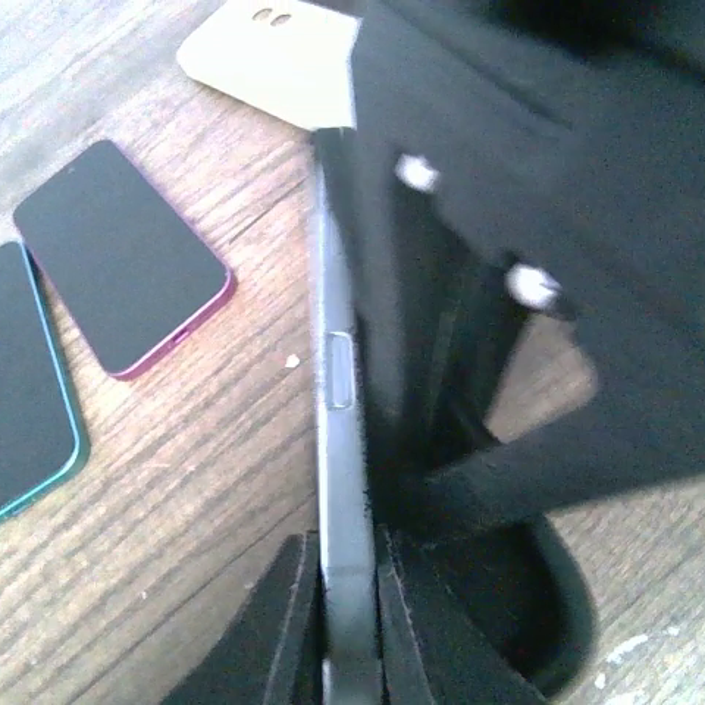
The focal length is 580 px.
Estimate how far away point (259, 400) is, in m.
0.23
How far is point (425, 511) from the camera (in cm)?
9.1
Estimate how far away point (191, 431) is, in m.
0.23
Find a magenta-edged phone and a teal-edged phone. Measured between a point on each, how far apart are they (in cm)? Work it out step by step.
Magenta-edged phone: pixel (138, 279), depth ≈ 26.8 cm
Teal-edged phone: pixel (5, 432), depth ≈ 24.9 cm
Offset across the image ≈ 8.7 cm
Depth offset = 26.8 − 24.9 = 1.9 cm
Total distance = √(offset across the image² + depth offset²) = √(8.7² + 1.9²) = 8.9 cm
